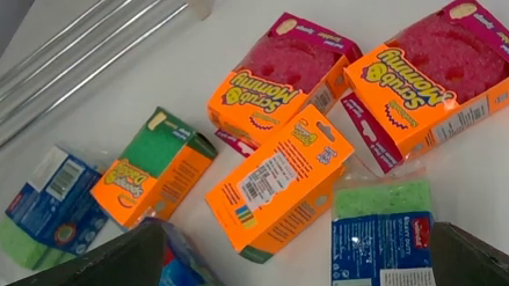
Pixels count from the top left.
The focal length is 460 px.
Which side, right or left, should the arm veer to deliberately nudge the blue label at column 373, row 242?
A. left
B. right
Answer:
B
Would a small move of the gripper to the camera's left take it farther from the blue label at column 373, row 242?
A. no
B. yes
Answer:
B
